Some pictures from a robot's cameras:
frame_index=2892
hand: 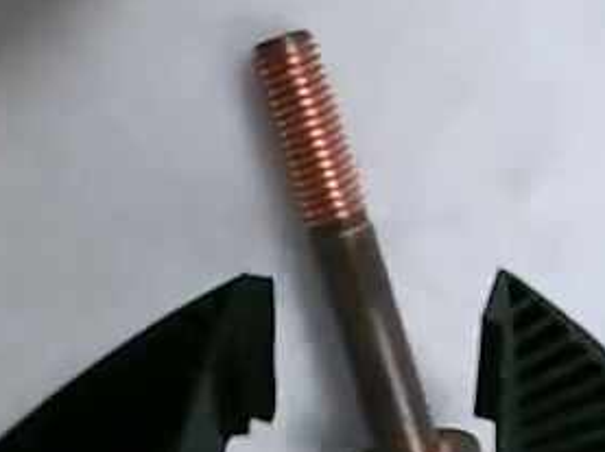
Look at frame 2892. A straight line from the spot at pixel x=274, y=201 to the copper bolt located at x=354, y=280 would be 0.7 inches long.
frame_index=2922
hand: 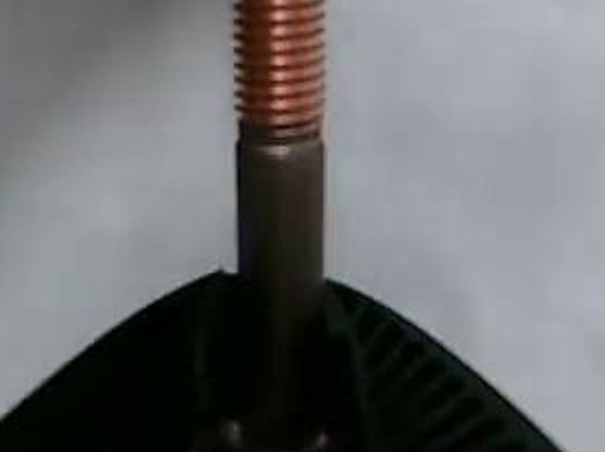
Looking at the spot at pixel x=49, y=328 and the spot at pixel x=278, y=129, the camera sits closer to the spot at pixel x=278, y=129.
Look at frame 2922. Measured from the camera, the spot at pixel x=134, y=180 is 5.6 inches away.
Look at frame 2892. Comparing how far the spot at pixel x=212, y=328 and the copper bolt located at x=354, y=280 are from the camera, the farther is the copper bolt located at x=354, y=280.
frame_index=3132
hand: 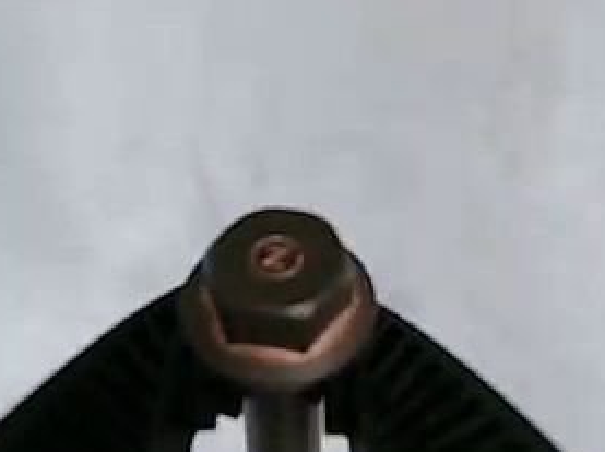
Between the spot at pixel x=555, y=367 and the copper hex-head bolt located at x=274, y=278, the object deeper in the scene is the spot at pixel x=555, y=367.
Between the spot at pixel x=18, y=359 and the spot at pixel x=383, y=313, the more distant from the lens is the spot at pixel x=18, y=359.
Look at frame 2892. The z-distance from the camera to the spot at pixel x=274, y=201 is 5.9 inches.
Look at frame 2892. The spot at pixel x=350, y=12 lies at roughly 5.8 inches from the camera.
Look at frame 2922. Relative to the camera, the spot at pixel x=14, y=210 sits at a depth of 5.7 inches.
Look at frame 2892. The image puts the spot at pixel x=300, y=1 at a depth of 5.7 inches.
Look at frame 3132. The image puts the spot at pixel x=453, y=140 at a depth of 8.5 inches.
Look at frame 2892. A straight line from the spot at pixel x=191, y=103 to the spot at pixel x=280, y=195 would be 0.8 inches long.
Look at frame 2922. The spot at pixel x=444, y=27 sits 5.2 inches from the camera.
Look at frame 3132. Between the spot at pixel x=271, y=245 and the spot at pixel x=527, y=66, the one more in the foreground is the spot at pixel x=271, y=245.
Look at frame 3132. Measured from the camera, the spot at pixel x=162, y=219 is 8.9 inches away.
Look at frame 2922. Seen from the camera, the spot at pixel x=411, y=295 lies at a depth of 5.9 inches.
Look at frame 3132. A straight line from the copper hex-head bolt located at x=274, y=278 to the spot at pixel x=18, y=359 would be 5.6 inches long.
